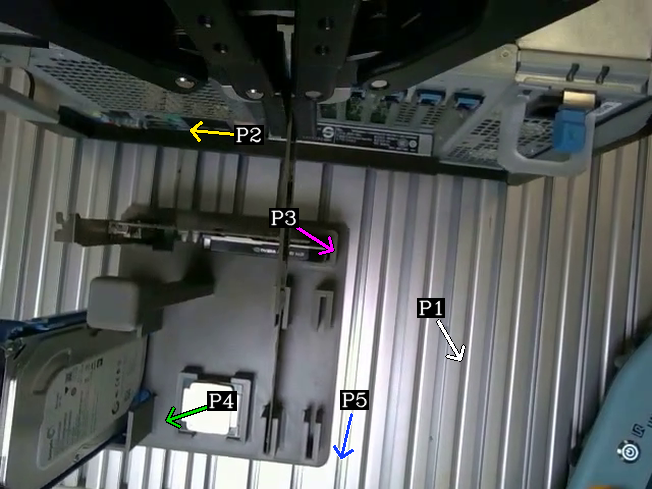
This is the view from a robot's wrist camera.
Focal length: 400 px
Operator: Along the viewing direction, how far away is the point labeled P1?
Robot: About 36cm.
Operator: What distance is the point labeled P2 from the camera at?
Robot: About 35cm.
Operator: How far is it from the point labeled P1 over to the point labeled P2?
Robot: About 31cm.
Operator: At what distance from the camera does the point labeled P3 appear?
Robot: About 32cm.
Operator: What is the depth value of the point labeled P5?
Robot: About 36cm.
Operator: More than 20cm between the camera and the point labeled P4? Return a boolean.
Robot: True
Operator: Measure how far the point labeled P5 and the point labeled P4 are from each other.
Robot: About 16cm.
